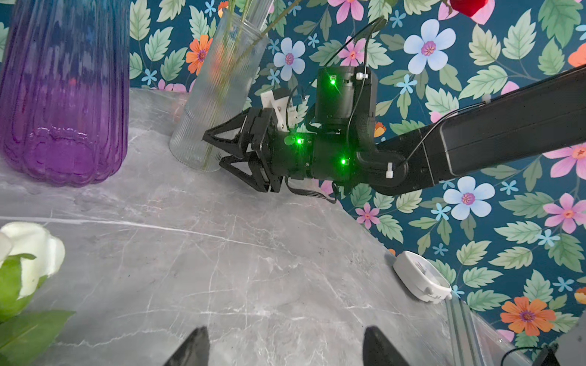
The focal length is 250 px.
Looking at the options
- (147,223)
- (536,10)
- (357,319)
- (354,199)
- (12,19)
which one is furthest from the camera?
(354,199)

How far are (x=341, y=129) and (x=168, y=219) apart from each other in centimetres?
23.0

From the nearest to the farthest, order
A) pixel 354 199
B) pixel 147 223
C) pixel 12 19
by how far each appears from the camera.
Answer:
pixel 12 19, pixel 147 223, pixel 354 199

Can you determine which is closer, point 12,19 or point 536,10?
point 12,19

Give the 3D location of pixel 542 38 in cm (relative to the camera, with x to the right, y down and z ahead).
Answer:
(42.1, -22.6, 44.6)

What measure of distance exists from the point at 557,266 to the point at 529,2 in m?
0.455

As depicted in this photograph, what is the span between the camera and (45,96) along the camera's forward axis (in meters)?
0.211

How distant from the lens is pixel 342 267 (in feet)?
1.359

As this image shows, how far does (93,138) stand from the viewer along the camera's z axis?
0.245 m

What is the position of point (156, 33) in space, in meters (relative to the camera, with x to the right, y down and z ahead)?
(-0.256, -0.262, 0.483)

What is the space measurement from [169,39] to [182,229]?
40.1cm

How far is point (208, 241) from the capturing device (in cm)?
30.3

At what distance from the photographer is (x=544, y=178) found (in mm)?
479

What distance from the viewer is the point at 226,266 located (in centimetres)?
28.9

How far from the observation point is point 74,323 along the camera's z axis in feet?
0.585

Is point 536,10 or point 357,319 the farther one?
point 536,10

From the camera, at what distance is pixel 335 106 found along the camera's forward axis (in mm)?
292

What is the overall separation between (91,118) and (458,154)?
353 mm

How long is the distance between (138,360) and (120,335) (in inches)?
0.92

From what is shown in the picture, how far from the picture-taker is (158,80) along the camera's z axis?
0.541 m

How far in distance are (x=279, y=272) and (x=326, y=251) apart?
0.396 ft

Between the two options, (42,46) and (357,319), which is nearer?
(42,46)

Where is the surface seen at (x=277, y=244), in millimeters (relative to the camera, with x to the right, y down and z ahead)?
(-23, 86, 369)
